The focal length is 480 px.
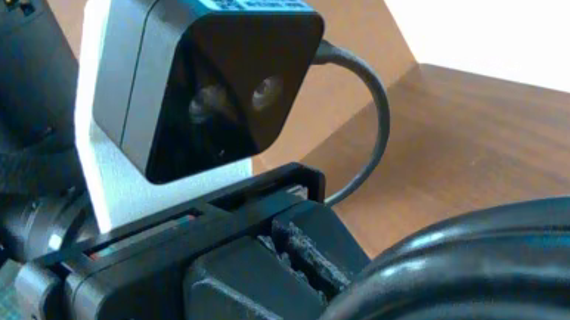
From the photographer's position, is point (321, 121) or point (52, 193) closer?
point (52, 193)

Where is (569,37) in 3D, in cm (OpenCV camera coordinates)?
(39.4, -17.0, 63.6)

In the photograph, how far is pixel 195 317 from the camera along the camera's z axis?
115 mm

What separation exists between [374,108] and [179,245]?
0.958 meters

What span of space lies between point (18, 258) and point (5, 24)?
0.081 meters

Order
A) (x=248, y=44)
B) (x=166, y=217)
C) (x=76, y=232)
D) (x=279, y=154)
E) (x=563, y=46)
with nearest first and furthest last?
(x=248, y=44)
(x=166, y=217)
(x=76, y=232)
(x=563, y=46)
(x=279, y=154)

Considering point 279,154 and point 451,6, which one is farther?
point 279,154

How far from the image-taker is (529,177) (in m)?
0.626

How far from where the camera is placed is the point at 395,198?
0.764m

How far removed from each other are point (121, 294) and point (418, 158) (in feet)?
2.461

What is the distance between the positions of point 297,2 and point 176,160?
4.7cm

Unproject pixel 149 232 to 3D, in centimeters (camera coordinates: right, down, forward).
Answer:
(-3.5, 1.9, 13.0)

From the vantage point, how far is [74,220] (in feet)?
0.524

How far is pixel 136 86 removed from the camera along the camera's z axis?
0.108 metres

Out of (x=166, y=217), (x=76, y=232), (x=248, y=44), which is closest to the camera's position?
(x=248, y=44)

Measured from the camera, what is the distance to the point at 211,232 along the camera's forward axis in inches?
5.03

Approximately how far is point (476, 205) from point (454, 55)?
40.0 cm

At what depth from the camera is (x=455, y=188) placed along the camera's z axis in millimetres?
699

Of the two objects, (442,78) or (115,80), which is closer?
(115,80)

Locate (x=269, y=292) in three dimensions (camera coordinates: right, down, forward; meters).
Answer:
(-0.003, 0.031, 0.111)

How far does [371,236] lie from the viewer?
72.8 centimetres

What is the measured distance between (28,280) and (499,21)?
0.790 m

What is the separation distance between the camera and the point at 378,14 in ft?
3.384
